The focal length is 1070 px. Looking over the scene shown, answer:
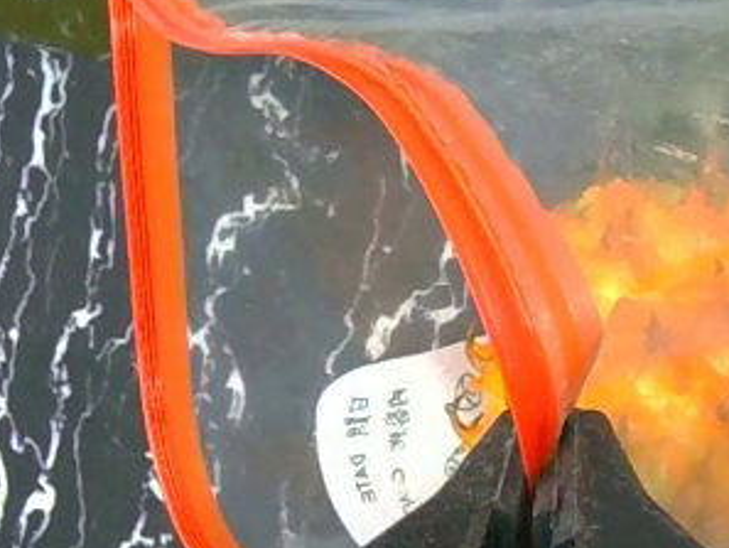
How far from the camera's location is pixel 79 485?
590 mm

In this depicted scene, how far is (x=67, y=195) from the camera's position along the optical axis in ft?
2.004

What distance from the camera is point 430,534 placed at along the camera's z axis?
9.9cm

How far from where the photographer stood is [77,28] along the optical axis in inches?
18.50

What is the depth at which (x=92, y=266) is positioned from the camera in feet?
1.950

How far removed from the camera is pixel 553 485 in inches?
4.80

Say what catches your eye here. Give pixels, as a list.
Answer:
- orange pineapple (713, 347)
- zipper (467, 187)

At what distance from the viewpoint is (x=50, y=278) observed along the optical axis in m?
0.616

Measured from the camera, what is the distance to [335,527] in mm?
225
